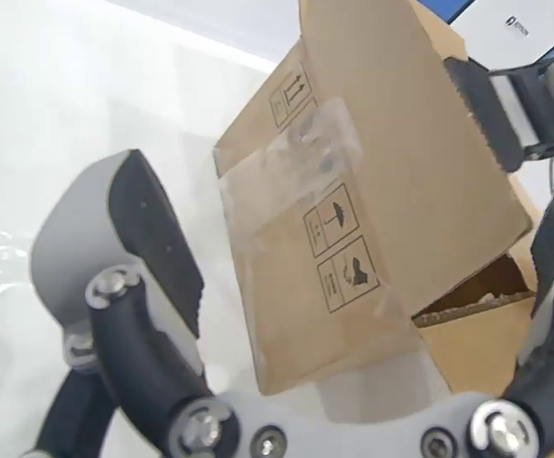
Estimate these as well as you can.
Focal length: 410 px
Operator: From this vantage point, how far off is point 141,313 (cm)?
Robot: Roughly 8.1 cm from the viewpoint.
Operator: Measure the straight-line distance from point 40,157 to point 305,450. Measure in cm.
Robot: My estimate is 33.6 cm.
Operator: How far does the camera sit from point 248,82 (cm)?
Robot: That's 51.0 cm.
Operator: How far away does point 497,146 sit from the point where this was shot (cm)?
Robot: Somewhere near 15.6 cm.
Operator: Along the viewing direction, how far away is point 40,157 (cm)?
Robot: Depth: 33.1 cm.
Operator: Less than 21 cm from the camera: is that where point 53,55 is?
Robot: no
